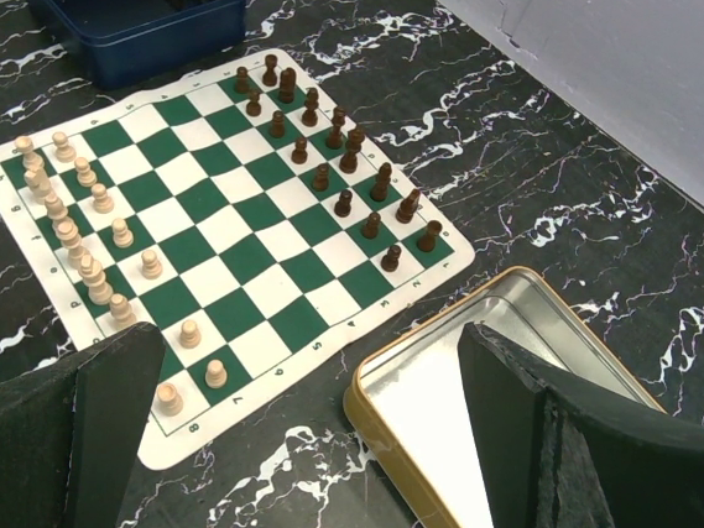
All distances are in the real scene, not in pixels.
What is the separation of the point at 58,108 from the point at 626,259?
1.894 feet

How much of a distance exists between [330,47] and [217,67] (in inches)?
5.41

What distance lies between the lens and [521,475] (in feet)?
0.339

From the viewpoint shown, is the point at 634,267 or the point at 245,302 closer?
the point at 245,302

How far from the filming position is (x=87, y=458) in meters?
0.103

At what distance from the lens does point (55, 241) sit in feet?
1.434

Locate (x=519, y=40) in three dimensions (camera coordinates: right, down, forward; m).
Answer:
(0.211, -0.283, 0.685)

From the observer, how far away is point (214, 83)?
563mm

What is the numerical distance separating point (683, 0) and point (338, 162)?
37.6 centimetres

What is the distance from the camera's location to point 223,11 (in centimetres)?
55.1

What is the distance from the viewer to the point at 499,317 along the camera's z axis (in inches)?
18.61

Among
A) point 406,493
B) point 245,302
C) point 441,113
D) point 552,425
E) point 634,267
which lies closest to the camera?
point 552,425

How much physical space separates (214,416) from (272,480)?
0.205 feet

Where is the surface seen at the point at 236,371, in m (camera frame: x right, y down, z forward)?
(-0.088, 0.083, 0.408)

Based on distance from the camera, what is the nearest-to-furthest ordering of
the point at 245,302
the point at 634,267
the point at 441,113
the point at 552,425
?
the point at 552,425, the point at 245,302, the point at 634,267, the point at 441,113

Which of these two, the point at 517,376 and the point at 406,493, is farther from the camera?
the point at 406,493

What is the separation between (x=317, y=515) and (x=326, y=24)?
54.4 cm

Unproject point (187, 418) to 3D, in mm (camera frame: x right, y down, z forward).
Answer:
(-120, 112, 384)

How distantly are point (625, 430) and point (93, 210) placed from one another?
471 millimetres

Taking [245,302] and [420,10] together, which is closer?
[245,302]

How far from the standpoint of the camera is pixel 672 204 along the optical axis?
59.1 centimetres

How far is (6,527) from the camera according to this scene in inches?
3.02

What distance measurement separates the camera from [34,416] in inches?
3.30
